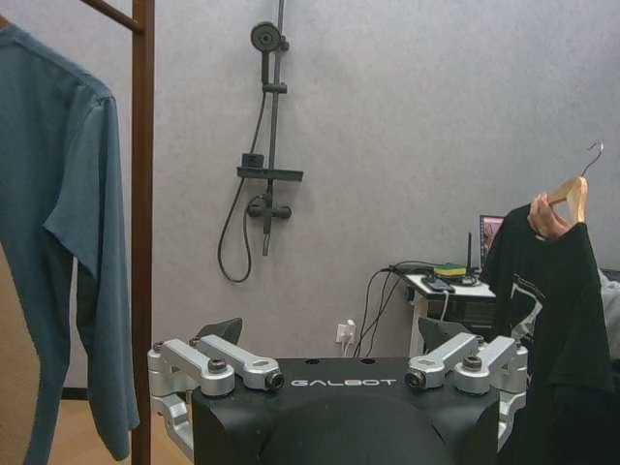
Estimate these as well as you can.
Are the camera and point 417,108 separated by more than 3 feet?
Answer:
yes
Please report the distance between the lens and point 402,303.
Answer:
5.9 feet
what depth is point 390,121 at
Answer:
5.7 feet
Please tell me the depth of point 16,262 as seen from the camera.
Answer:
2.0 feet
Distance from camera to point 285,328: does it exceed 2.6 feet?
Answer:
yes
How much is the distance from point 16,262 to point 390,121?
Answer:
4.9 feet
